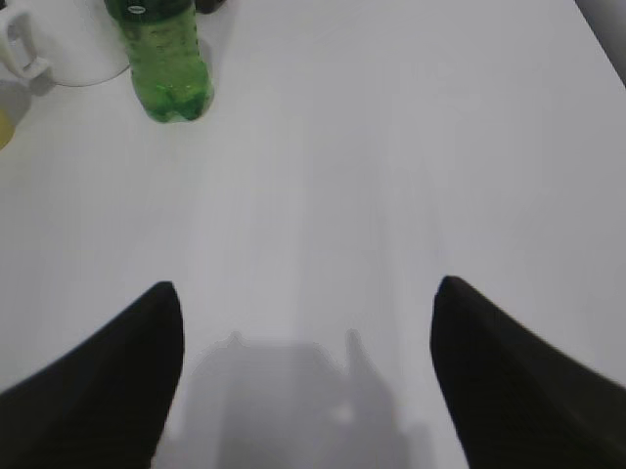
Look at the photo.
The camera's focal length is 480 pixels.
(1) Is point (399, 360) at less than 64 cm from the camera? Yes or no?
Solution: Yes
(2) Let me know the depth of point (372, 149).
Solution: 34.6 cm
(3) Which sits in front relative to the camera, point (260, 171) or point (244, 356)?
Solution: Point (244, 356)
